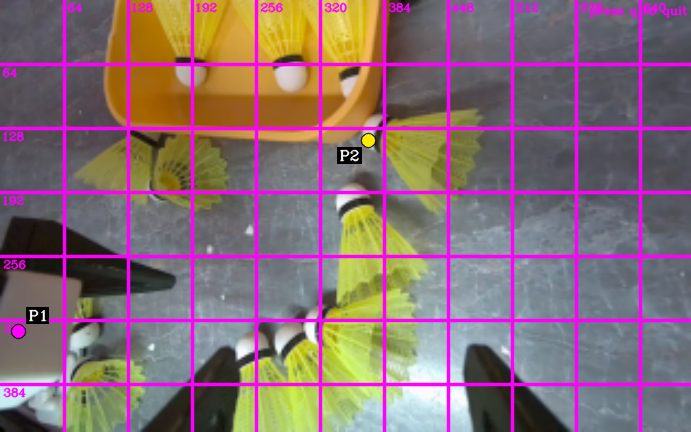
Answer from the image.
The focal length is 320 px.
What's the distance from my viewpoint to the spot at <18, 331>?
4.1 inches
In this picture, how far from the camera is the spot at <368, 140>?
9.0 inches
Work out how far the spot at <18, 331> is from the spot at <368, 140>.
7.6 inches
